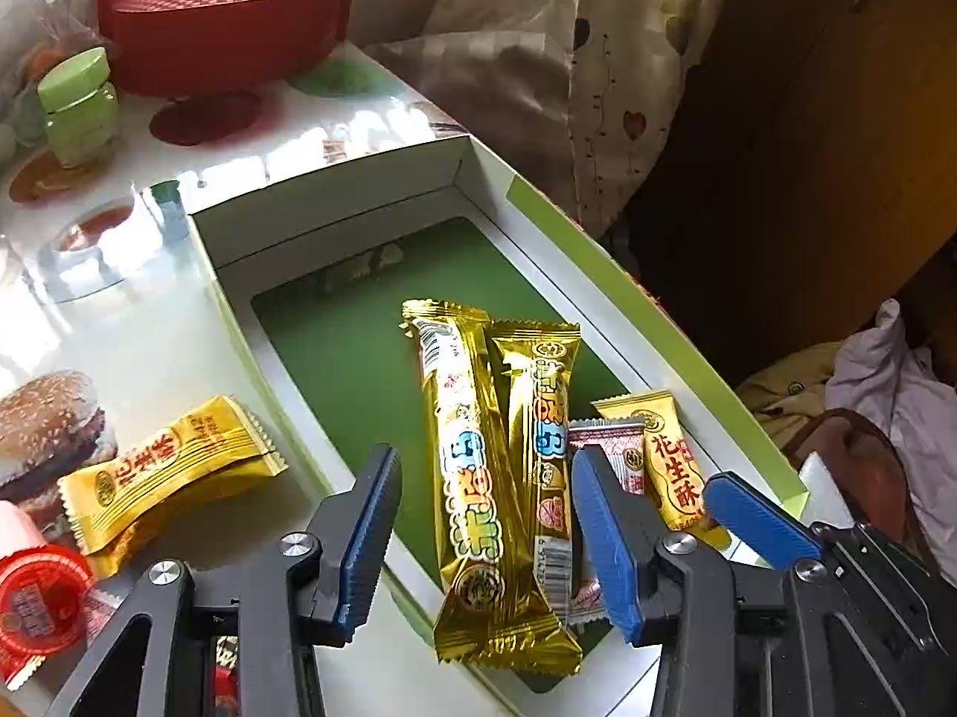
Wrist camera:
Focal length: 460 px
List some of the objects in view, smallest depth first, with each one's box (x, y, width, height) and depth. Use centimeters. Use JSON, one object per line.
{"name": "gold snack wrapper", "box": [403, 300, 179, 375], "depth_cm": 10.4}
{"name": "yellow candy wrapper", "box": [85, 452, 201, 128], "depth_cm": 12.4}
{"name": "gold snack wrapper", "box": [59, 396, 227, 175], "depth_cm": 12.5}
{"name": "gold snack wrapper", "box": [592, 390, 139, 160], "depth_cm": 15.8}
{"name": "gold snack wrapper", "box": [487, 321, 93, 301], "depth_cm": 17.3}

